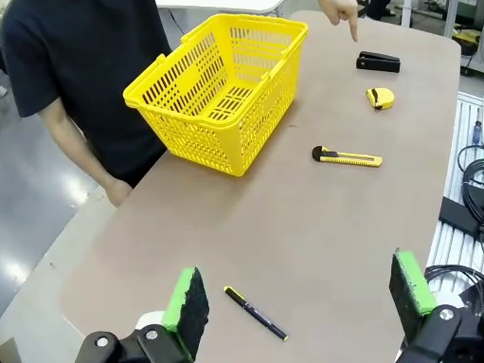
Planning a pinch grasp: is the yellow basket at pixel (218, 87) narrower than the 20 inches finger gap? Format: JSON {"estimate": true}
closest to cam between the yellow basket at pixel (218, 87) and the yellow utility knife at pixel (346, 158)? Format: JSON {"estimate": "yellow utility knife"}
What's the distance to the yellow-black tape measure at pixel (382, 97) from the camera position? I need it in inches. Format: JSON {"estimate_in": 30.8}
